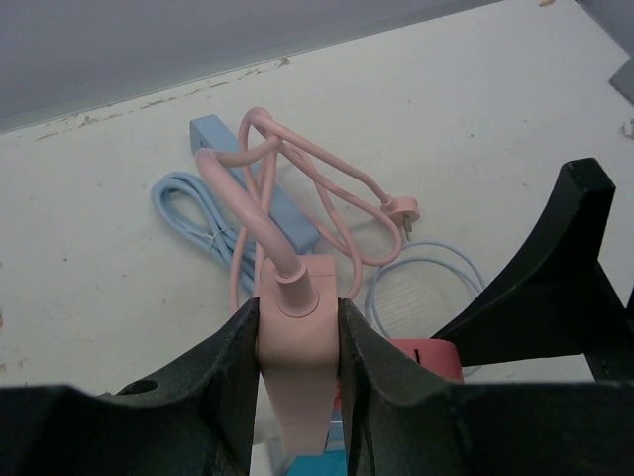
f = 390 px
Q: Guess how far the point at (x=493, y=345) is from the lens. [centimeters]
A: Approximately 18.2 centimeters.
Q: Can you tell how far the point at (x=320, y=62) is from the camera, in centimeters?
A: It's roughly 46.8 centimeters from the lens.
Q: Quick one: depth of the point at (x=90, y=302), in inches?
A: Its depth is about 13.3 inches.
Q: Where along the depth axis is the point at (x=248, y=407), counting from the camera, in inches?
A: It's roughly 4.6 inches from the lens.
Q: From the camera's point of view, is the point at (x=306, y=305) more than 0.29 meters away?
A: No
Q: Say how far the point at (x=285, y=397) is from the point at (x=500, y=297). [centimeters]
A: Estimated: 9.7 centimeters.
